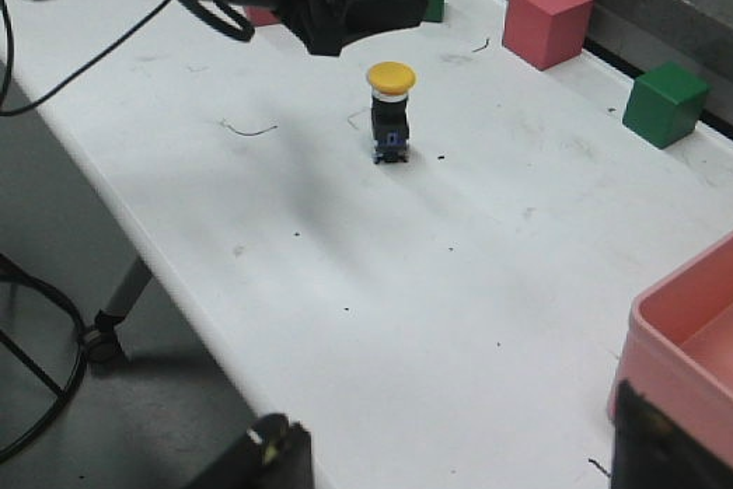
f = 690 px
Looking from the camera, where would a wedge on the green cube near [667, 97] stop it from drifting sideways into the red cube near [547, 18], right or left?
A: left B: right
A
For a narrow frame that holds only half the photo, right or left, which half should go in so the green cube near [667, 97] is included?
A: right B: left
A
